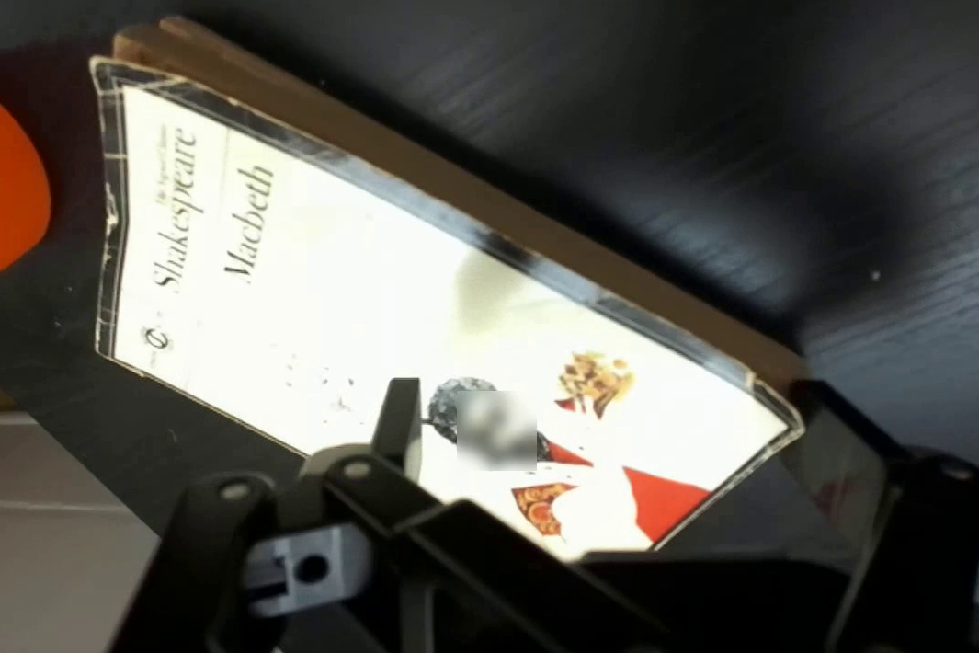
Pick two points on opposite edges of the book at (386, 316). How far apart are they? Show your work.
Real size ≈ 17.4 cm
Edges: (105, 165), (720, 495)
Apparent size = √((720 - 105)² + (495 - 165)²) = 698 px
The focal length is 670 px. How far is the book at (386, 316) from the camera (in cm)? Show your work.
Depth = focal length · real size / apparent size = 670 · 17.4 / 698 = 16.7 cm
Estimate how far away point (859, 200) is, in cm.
14.6
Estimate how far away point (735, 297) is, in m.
0.16
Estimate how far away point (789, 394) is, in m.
0.15
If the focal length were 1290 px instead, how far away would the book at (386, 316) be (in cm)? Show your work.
Depth = focal length · real size / apparent size = 1290 · 17.4 / 698 = 32.2 cm
